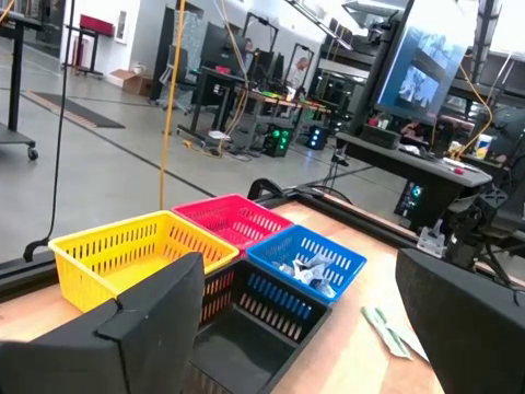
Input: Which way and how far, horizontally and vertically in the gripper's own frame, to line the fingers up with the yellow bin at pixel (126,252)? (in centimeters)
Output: 16.0 centimeters left / 12.5 centimeters down
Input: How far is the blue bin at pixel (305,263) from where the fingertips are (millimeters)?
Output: ~405 millimeters
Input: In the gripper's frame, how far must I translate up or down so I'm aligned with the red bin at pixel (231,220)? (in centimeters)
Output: 16.1 centimeters down
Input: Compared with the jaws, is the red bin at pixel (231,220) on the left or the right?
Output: left
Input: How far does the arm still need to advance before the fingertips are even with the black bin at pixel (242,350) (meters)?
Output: ~0.171 meters
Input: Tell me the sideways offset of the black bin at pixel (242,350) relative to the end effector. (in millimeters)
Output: 33 millimeters left
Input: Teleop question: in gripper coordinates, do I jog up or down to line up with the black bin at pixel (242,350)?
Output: down
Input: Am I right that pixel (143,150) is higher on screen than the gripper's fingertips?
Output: yes
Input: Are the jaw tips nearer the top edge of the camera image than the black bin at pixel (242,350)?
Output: yes
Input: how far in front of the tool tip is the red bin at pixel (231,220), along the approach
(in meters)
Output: ~0.411 meters
